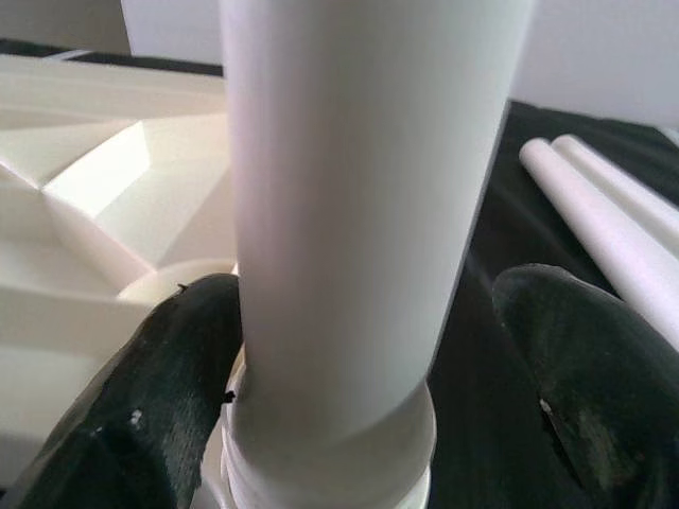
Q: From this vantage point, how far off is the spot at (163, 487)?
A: Approximately 61 millimetres.
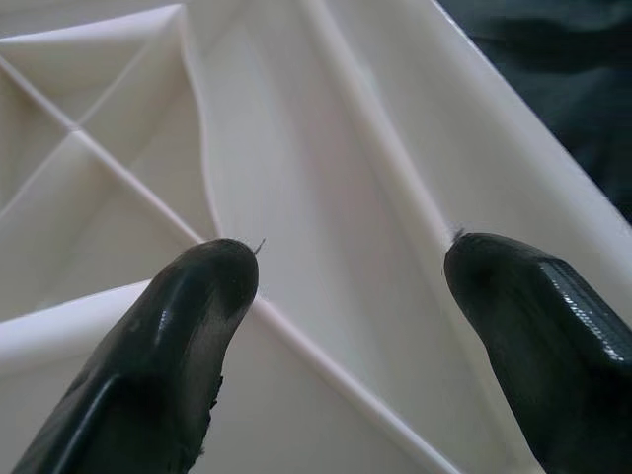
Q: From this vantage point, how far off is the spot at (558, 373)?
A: Approximately 63 millimetres.
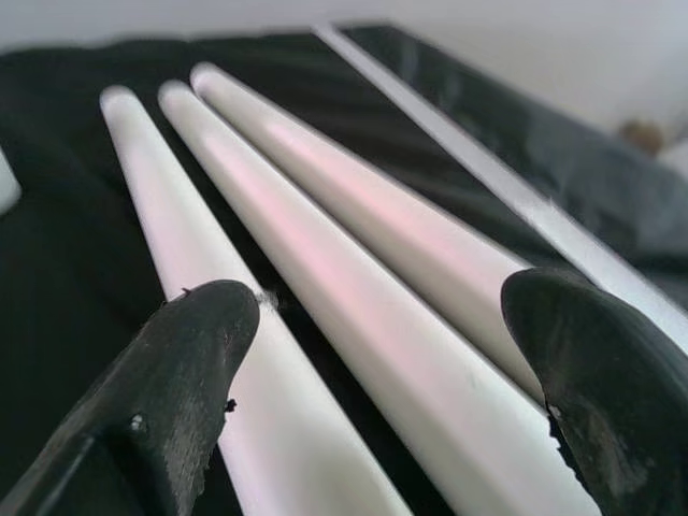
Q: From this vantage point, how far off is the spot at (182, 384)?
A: Approximately 64 millimetres.
